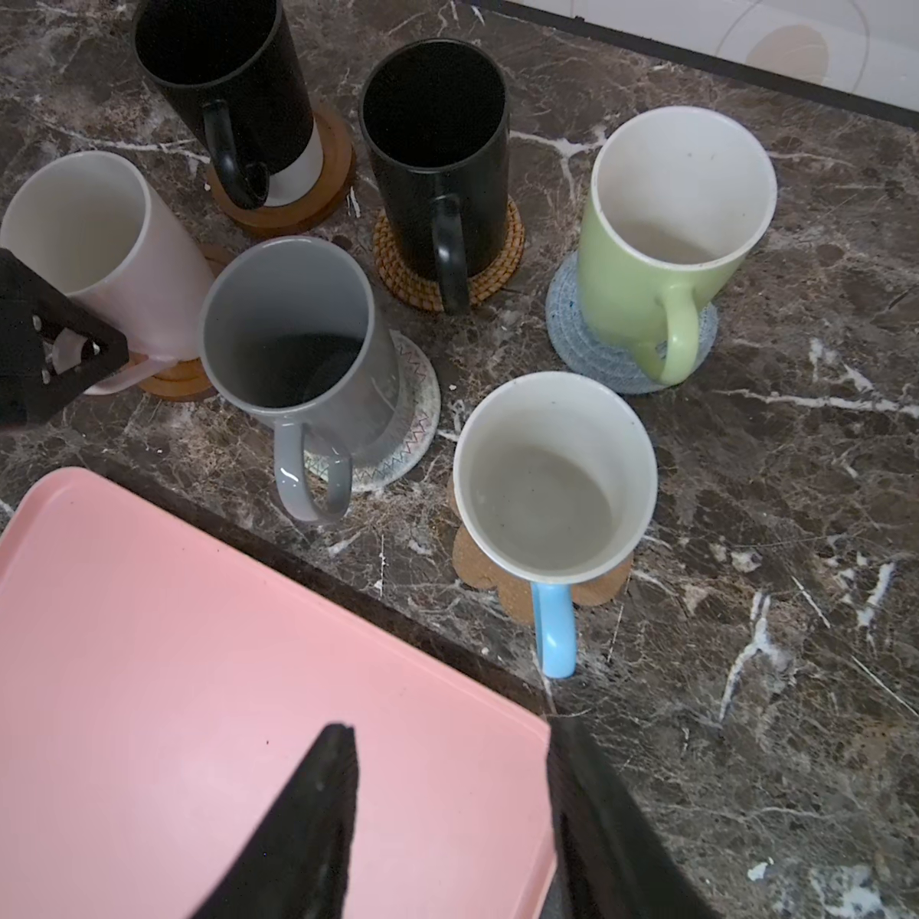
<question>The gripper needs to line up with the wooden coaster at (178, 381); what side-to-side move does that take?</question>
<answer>Just about 18.2 centimeters left.</answer>
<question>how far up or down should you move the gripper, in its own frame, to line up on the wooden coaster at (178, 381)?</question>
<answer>Go 2.7 centimeters down.</answer>
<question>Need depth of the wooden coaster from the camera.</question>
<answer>Looks like 34.8 centimeters.</answer>
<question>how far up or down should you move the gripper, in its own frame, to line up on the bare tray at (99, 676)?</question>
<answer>It's 16.7 centimeters down.</answer>
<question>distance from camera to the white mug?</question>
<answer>The camera is 30.1 centimeters from the white mug.</answer>
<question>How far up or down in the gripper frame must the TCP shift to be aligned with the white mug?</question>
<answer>A correction of 5.9 centimeters up.</answer>
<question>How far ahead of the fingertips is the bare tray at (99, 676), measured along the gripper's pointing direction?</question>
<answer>The bare tray is 16.5 centimeters ahead.</answer>
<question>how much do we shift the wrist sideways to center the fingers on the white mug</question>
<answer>Maybe 20.8 centimeters left.</answer>
